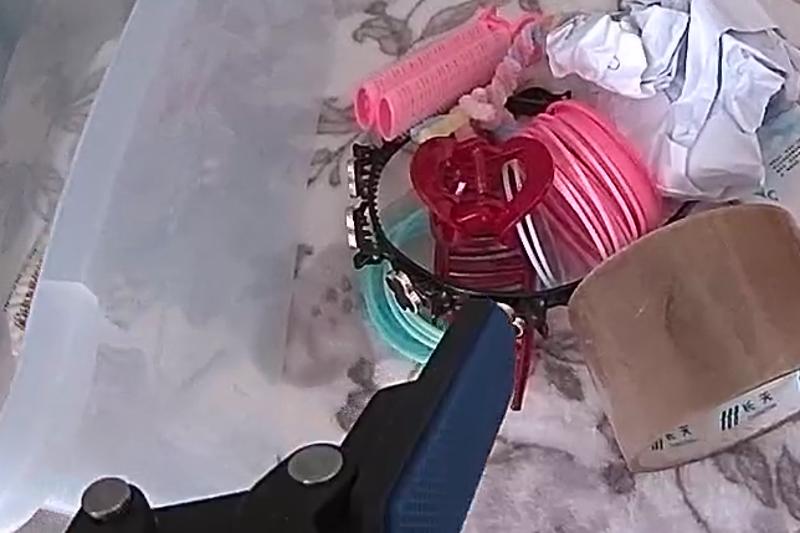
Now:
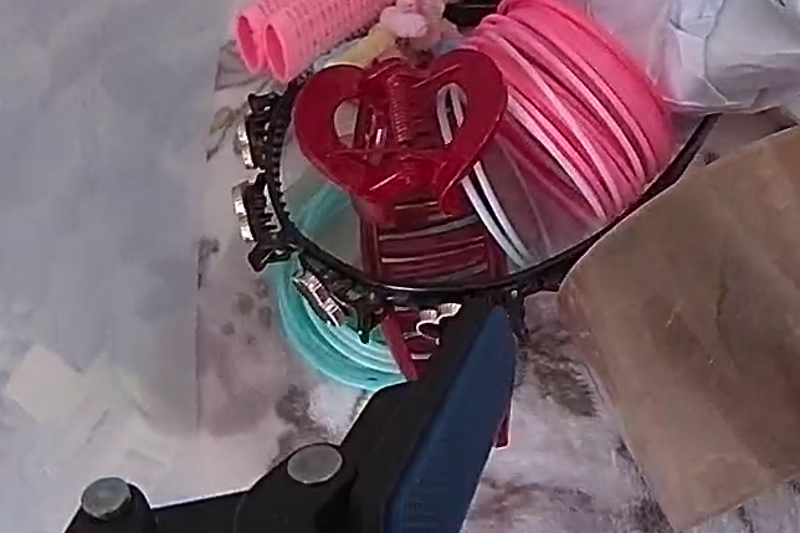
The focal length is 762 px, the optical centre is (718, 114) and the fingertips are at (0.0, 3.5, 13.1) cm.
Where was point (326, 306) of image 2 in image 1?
[410, 297]
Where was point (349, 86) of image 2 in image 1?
[446, 152]
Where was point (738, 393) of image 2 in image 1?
[684, 394]
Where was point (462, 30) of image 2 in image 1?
[518, 119]
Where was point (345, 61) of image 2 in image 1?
[440, 133]
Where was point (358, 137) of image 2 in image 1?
[448, 186]
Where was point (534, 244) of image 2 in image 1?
[557, 273]
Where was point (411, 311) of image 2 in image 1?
[466, 308]
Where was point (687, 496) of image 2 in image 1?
[643, 463]
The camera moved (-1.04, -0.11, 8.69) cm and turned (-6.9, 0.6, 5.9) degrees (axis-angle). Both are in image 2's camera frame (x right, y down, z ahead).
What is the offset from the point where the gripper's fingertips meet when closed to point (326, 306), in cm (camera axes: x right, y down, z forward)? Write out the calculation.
Match in image 1: (410, 297)
Lens distortion: too large to triangulate
Depth by eye ≈ 15.3 cm
Right of the camera ≈ -8.9 cm
Down from the camera ≈ 4.4 cm
Offset = (right, down, depth) - fingertips = (-8.9, 4.4, 15.3) - (0.0, 3.5, 13.1) = (-8.9, 0.9, 2.2) cm
Is that point where the fingertips would close? no
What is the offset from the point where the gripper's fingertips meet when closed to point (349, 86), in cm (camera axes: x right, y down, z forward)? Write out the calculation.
Match in image 1: (446, 152)
Lens distortion: too large to triangulate
Depth by eye ≈ 15.3 cm
Right of the camera ≈ -8.1 cm
Down from the camera ≈ -0.6 cm
Offset = (right, down, depth) - fingertips = (-8.1, -0.6, 15.3) - (0.0, 3.5, 13.1) = (-8.1, -4.1, 2.2) cm
Is that point where the fingertips would close? no
